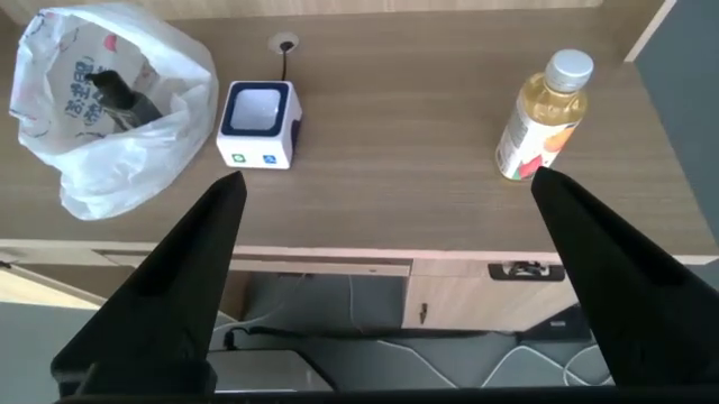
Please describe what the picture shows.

The picture shows a wooden desk holding a white plastic bag with a dark item inside, a small white box-shaped device with a dark-framed top, and a capped bottle of amber liquid, with two black gripper fingers in the foreground and cables on the floor below.

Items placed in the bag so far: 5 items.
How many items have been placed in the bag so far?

So far, 5 items have been placed in the bag.

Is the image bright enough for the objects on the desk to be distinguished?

The lighting is adequate, and the objects on the desk can be clearly distinguished.

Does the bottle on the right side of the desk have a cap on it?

Yes, the bottle on the right side of the desk has a cap on it.

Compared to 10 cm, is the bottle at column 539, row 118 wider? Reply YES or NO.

NO

